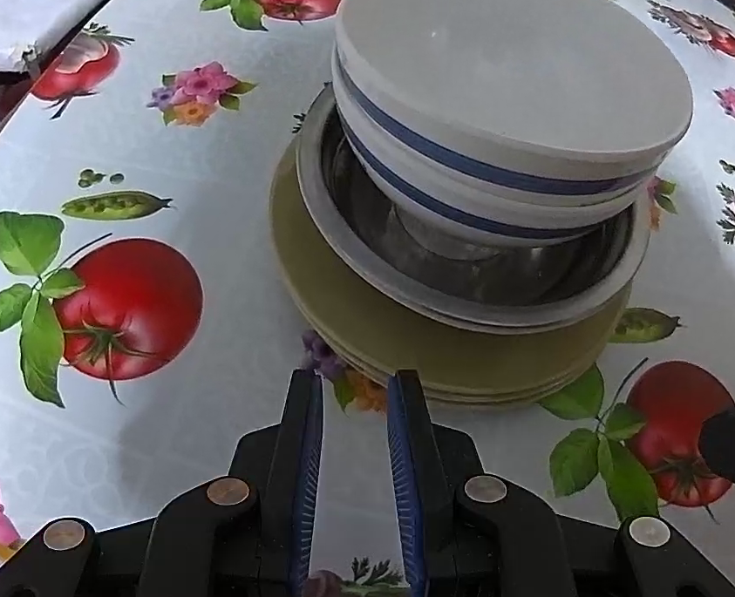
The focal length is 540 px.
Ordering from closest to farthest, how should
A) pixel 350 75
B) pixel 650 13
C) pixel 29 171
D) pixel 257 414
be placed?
pixel 350 75, pixel 257 414, pixel 29 171, pixel 650 13

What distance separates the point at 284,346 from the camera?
203 millimetres

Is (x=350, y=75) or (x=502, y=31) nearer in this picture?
(x=350, y=75)

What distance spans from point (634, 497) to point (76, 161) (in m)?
0.299

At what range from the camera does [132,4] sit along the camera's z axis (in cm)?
31.2

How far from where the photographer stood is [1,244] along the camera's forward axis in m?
0.213

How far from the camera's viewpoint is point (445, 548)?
0.240ft

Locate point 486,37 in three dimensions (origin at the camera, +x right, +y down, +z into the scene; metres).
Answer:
(0.039, -0.082, 0.154)

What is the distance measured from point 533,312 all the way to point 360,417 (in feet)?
0.246

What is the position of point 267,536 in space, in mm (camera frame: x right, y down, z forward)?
(-15, 36, 74)

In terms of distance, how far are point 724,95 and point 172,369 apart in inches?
16.55

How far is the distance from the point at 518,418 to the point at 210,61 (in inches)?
10.04

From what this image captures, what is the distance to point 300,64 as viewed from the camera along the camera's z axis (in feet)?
0.946

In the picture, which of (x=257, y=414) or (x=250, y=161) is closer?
(x=257, y=414)

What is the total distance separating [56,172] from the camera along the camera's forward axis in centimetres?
23.6

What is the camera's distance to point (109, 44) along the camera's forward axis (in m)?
0.290

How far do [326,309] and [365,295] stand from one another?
0.014 metres

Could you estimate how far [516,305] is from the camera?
16.1cm

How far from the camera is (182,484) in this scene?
173 mm

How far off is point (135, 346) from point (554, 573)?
7.03 inches

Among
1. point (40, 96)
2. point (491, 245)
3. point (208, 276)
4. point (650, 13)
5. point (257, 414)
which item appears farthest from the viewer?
point (650, 13)

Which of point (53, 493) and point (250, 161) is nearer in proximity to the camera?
point (53, 493)

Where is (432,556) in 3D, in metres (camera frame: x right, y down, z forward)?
(0.010, 0.038, 0.072)
